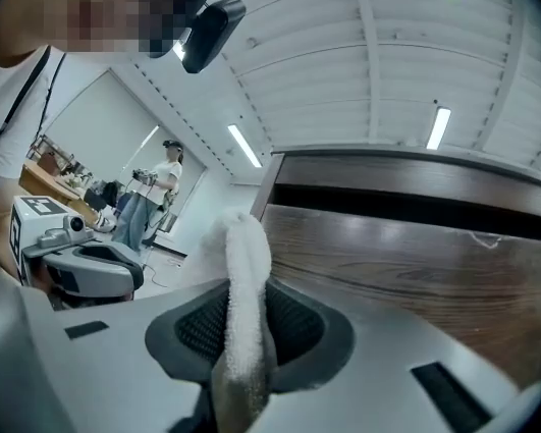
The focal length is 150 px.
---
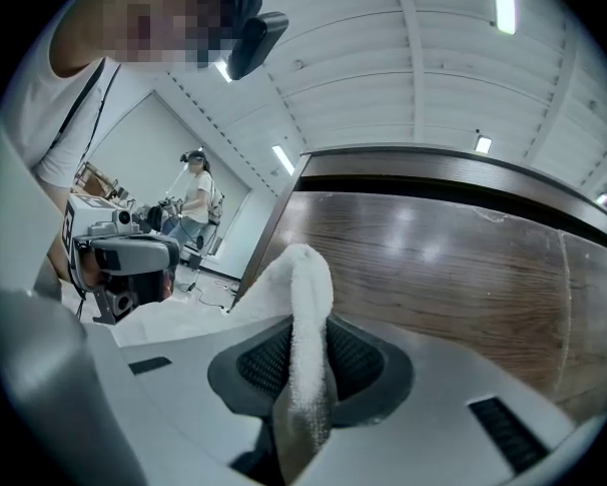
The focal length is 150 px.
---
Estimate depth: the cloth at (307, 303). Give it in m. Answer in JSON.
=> {"value_m": 0.10}
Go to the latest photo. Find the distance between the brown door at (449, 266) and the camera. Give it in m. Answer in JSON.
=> {"value_m": 0.10}
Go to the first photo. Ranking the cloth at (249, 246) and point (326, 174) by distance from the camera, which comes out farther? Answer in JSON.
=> {"value": "point (326, 174)"}
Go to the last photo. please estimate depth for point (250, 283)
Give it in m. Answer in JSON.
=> {"value_m": 0.18}
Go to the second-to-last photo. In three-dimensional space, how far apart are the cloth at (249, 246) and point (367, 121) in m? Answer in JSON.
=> {"value_m": 2.80}
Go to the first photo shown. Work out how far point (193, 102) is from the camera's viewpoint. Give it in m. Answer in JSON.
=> {"value_m": 2.45}
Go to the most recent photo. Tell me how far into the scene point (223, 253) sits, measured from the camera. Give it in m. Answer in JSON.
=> {"value_m": 4.04}
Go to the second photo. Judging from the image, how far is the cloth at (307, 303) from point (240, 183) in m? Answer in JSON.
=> {"value_m": 4.76}
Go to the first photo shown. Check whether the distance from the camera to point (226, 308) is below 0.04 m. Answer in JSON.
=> {"value": false}
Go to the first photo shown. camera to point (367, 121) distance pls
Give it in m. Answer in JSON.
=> {"value_m": 1.94}
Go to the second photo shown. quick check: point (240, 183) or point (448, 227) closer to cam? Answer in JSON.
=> {"value": "point (448, 227)"}
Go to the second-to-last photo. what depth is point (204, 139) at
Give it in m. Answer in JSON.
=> {"value_m": 3.53}
